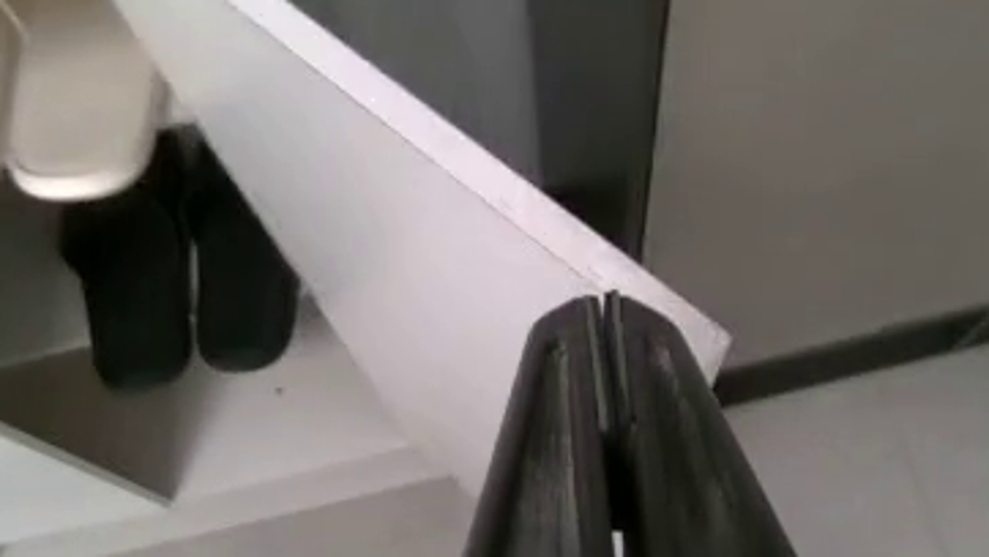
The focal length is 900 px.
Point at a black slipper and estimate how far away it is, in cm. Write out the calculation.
Pixel: (121, 238)
Edge pixels: (74, 271), (186, 260)
Size in the image = √((186 − 74)² + (271 − 260)²) = 113 px
Real size ≈ 8.7 cm
Distance from the camera = focal length × real size ÷ size in the image = 900 × 8.7 ÷ 113 = 69.3 cm
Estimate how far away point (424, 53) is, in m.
0.86
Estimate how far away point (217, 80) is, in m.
0.34
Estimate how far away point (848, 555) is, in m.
1.05
